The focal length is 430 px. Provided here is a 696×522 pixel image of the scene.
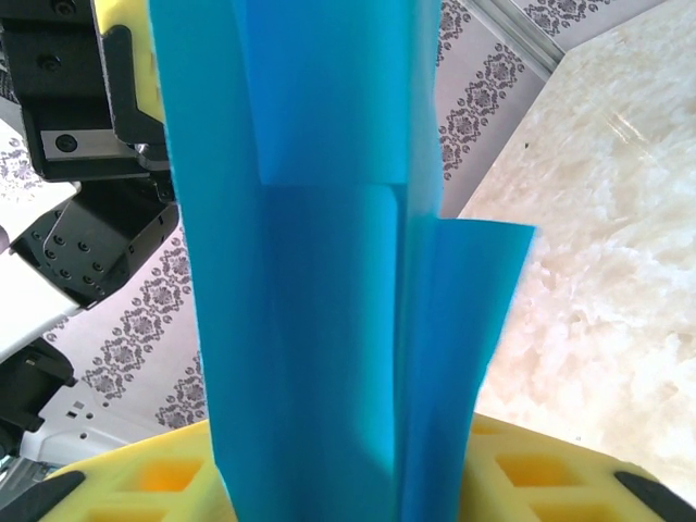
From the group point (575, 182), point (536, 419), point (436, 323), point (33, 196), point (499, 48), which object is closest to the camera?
point (436, 323)

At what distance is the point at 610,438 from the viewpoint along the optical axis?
29.1cm

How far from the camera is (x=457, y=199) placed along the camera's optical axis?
2.495ft

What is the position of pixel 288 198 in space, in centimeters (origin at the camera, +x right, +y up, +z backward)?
(-0.7, 0.8, -5.2)

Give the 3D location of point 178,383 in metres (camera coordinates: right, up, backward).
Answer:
(-0.267, -0.185, -0.670)

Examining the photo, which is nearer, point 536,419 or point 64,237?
point 64,237

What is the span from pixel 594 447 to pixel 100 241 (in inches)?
13.48

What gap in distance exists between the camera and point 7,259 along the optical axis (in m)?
0.26

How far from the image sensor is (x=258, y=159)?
50mm

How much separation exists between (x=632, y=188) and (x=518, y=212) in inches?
6.48

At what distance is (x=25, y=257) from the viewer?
0.826ft

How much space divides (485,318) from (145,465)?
0.191ft

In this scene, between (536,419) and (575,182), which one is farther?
(575,182)

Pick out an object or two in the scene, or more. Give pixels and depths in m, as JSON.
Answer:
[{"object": "paper", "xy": [317, 271], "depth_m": 0.053}]

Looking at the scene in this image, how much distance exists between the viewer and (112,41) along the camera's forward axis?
8.6 centimetres

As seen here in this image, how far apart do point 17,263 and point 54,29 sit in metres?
0.19

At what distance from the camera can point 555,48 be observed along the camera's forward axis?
0.72 metres

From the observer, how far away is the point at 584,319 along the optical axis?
0.37 m
